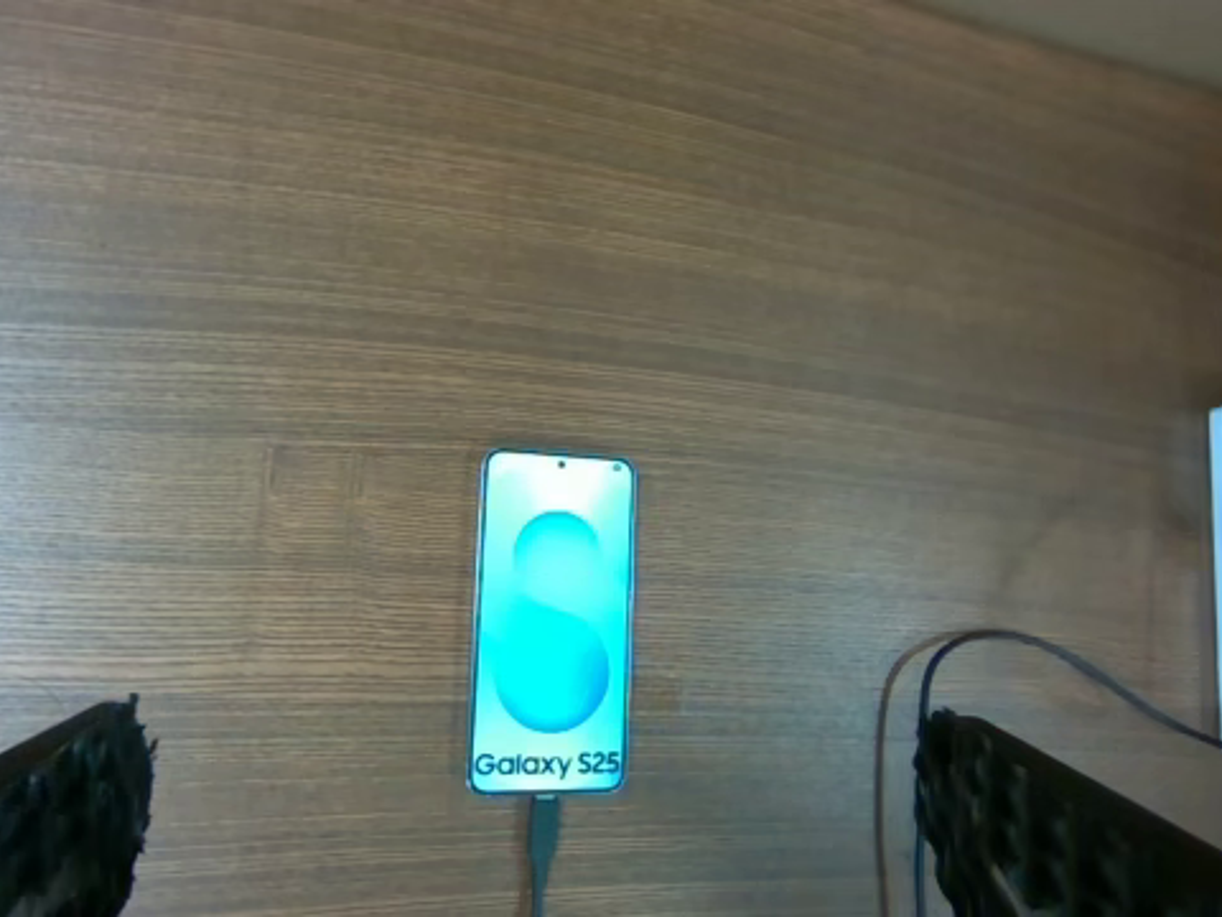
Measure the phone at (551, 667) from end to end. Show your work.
Actual size: about 14.4 cm
Edges: (547, 793), (558, 456)
Apparent size = sqrt((558 - 547)^2 + (793 - 456)^2) = 337 px
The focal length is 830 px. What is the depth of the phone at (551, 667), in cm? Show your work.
Depth = focal length * actual size / apparent size = 830 * 14.4 / 337 = 35.5 cm
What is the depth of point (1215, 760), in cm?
46.6
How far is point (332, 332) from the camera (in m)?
0.357
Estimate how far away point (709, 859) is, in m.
0.375
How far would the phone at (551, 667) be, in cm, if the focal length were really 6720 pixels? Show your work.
Depth = focal length * actual size / apparent size = 6720 * 14.4 / 337 = 287.1 cm
